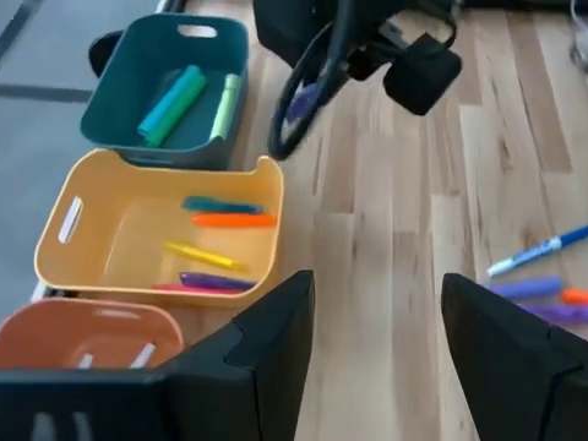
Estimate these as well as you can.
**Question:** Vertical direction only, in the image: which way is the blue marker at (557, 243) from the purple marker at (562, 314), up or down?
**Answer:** Up.

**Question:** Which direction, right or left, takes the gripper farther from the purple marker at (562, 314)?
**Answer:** Left.

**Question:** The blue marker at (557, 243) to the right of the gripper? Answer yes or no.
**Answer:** Yes.

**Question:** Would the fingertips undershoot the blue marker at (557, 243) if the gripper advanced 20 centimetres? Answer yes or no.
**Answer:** Yes.

